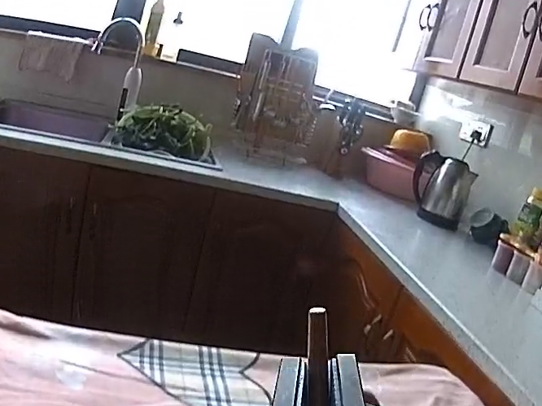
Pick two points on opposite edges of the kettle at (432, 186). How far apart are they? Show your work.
Real span ~ 19.2 cm
Edge pixels: (413, 179), (466, 199)
Span in the image = sqrt((466 - 413)**2 + (199 - 179)**2) = 57 px
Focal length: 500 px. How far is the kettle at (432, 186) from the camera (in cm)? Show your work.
Distance from the camera = focal length * real span / span in the image = 500 * 19.2 / 57 = 168.4 cm
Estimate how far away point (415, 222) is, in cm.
155.9
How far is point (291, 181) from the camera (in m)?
1.556
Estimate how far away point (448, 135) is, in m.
1.965
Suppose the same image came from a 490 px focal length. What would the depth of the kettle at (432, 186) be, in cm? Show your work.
Distance from the camera = focal length * real span / span in the image = 490 * 19.2 / 57 = 165.1 cm
